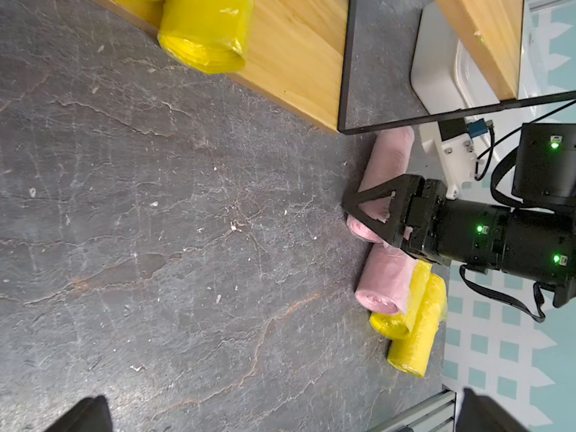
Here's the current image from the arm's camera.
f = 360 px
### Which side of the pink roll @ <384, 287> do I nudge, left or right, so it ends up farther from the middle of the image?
left

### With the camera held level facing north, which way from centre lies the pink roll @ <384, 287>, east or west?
east

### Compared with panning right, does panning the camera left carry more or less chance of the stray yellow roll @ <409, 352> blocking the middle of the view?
less

